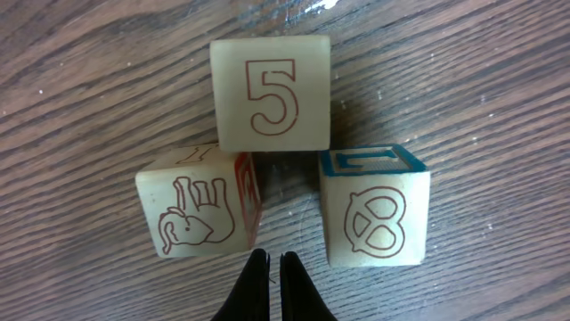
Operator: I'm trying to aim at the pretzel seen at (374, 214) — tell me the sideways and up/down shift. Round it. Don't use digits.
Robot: three centimetres to the right, two centimetres up
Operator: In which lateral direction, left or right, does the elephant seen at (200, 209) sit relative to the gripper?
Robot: left
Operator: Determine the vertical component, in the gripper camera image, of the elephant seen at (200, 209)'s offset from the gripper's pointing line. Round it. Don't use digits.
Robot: two centimetres up
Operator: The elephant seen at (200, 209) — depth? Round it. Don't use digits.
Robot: nine centimetres
